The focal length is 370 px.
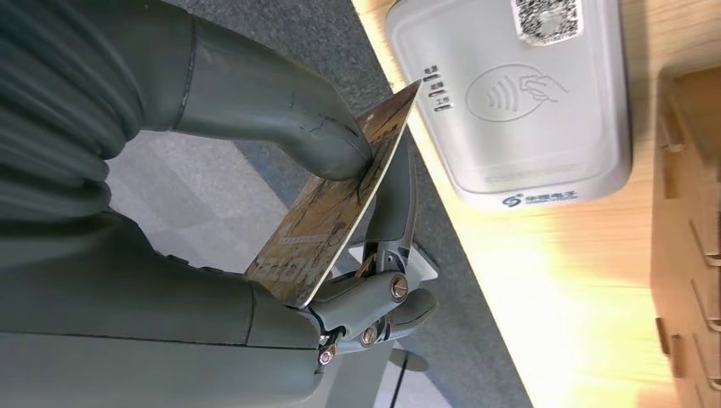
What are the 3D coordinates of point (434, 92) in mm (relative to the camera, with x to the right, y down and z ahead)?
(35, -54, 171)

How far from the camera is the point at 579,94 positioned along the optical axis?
14.9cm

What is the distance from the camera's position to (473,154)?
0.19 meters

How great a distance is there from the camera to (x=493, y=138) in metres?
0.18

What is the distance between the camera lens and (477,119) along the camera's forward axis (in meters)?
0.17

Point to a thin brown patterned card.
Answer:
(340, 204)

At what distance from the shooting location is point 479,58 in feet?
0.50

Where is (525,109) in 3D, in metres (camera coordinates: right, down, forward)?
(0.073, -0.044, 0.162)

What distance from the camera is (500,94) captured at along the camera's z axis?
0.16 meters

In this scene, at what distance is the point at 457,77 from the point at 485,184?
0.06 meters

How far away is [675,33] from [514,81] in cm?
6.5

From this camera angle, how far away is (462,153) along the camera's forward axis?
0.19 metres

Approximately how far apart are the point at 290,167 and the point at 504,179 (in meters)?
1.30

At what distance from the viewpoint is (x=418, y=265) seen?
1.53 meters

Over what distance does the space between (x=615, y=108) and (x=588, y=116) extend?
11 mm
